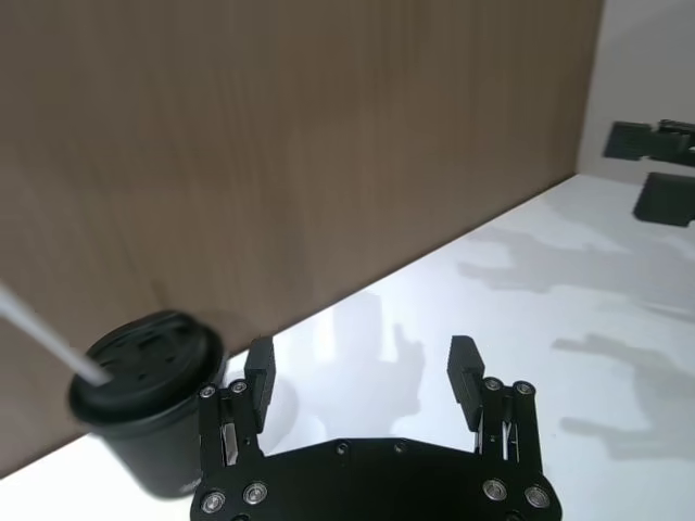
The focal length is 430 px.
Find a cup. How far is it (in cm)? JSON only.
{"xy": [153, 417], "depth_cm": 22.1}
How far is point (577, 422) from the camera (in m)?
0.315
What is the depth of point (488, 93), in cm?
51.6
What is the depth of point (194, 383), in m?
0.239
